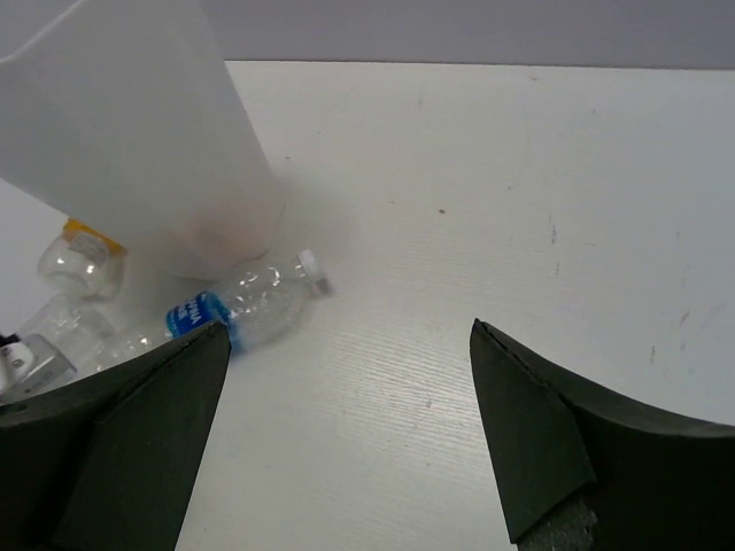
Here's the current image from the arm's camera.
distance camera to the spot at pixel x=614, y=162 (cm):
44.8
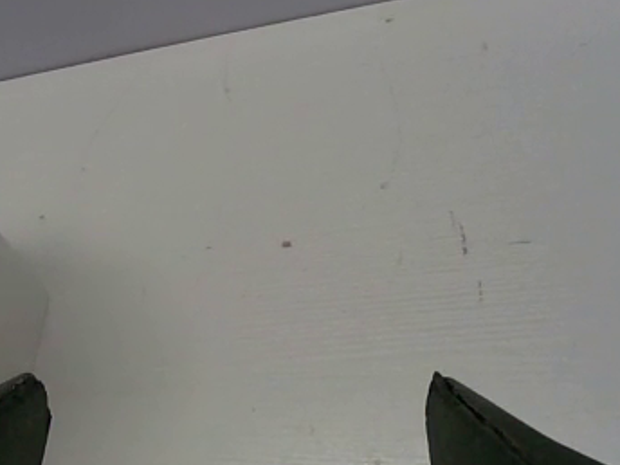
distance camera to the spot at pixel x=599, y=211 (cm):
41.8
